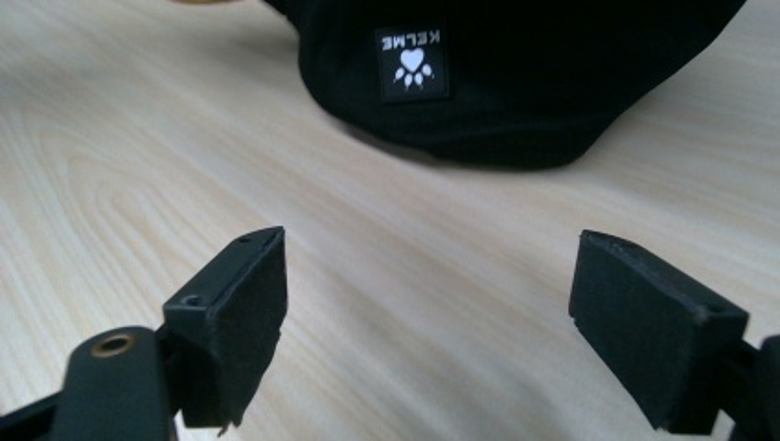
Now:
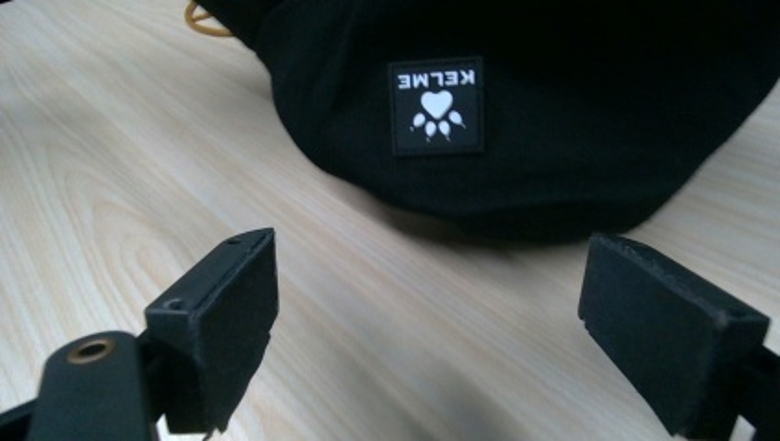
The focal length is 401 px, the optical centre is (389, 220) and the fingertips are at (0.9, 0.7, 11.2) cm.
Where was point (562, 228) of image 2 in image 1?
[516, 151]
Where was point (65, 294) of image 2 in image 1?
[42, 237]
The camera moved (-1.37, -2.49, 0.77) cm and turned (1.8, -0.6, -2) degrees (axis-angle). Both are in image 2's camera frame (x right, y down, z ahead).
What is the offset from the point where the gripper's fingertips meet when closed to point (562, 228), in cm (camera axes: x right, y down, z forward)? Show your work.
Match in image 1: (516, 151)
Lens distortion: small
Without the rotation = (516, 151) rotated by (-1.8, 0.6, 2) degrees = (522, 168)
Parallax in y = 168 - 228 = -60 px
Pixels from centre = 168 - 220 = -52 px
Depth = (focal length * move down - pixels from centre * move ahead) / parallax = (401 * (-2.49) - (-52) * 0.77) / (-60) = (-998.49 - (-40.04)) / (-60) = -958.45 / (-60) = 16.0 cm
Right of the camera = (x - centre x) * depth / focal length = (562 - 389) * 16.0 / 401 = 6.9 cm
Down from the camera = (y - centre y) * depth / focal length = (228 - 220) * 16.0 / 401 = 0.3 cm
From the fingertips = (right, down, depth) - fingertips = (6.9, 0.3, 16.0) - (0.9, 0.7, 11.2) = (6.0, -0.4, 4.8) cm
Would the fingertips close on that exact spot? no
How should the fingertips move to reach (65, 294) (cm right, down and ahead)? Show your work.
Match in image 1: (42, 237)
Lens distortion: small
Without the rotation = (42, 237) rotated by (-1.8, 0.6, 2) degrees = (48, 237)
Parallax in y = 237 - 294 = -57 px
Pixels from centre = 237 - 220 = 17 px
Depth = (focal length * move down - pixels from centre * move ahead) / parallax = (401 * (-2.49) - 17 * 0.77) / (-57) = (-998.49 - 13.09) / (-57) = -1011.58 / (-57) = 17.7 cm
Right of the camera ~ -14.5 cm
Down from the camera ~ 3.3 cm
From the fingertips = (right, down, depth) - fingertips = (-14.5, 3.3, 17.7) - (0.9, 0.7, 11.2) = (-15.4, 2.6, 6.5) cm
Would the fingertips close on that exact spot? no
